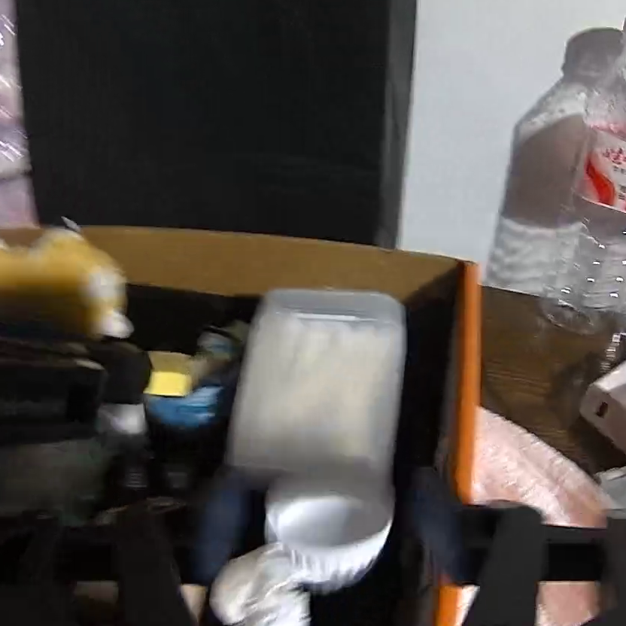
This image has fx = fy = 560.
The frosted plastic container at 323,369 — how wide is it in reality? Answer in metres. 0.066 meters wide.
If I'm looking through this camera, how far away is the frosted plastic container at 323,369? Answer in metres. 0.223 meters, roughly.
